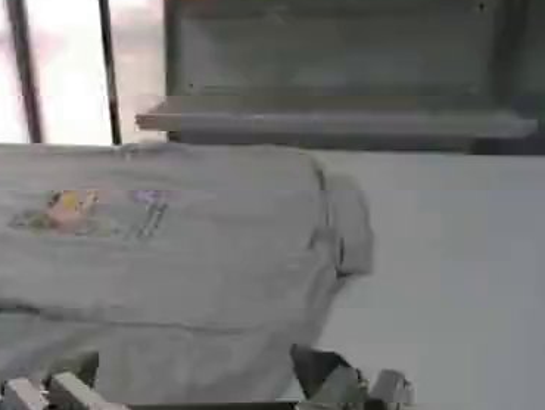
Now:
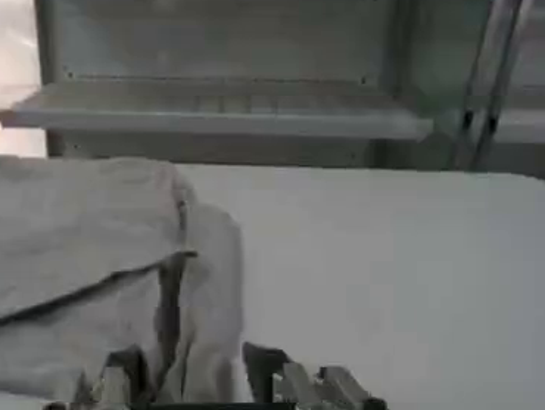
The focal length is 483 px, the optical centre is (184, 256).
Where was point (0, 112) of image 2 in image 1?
[140, 117]
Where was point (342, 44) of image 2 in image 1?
[448, 52]
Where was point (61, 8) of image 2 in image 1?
[187, 31]
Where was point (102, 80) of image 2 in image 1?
[220, 90]
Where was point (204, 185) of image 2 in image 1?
[333, 163]
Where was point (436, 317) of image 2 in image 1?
[511, 238]
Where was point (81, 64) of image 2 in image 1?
[202, 76]
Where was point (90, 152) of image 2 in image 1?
hidden
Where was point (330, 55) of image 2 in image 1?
[435, 63]
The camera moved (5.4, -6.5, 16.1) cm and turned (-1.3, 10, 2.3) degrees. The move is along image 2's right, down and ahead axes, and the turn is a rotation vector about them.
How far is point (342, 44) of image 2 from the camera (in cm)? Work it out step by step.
In image 1: (448, 52)
Lens distortion: small
With the camera's turn undone = (448, 52) rotated by (1.3, -10, -2.3) degrees = (341, 46)
Shift in y = 46 - 44 = 2 px, too small to triangulate
Depth by eye ≈ 125.6 cm
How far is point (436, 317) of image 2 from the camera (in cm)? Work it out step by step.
In image 1: (511, 238)
Lens distortion: small
With the camera's turn undone = (511, 238) rotated by (1.3, -10, -2.3) degrees = (399, 219)
Shift in y = 219 - 317 = -98 px
Pixels from centre = 219 - 256 = -37 px
Depth = (focal length · move down - pixels from centre · move ahead) / shift = (483 · (-6.5) - (-37) · 16.1) / (-98) = (-3139.5 - (-595.7)) / (-98) = -2543.8 / (-98) = 26.0 cm
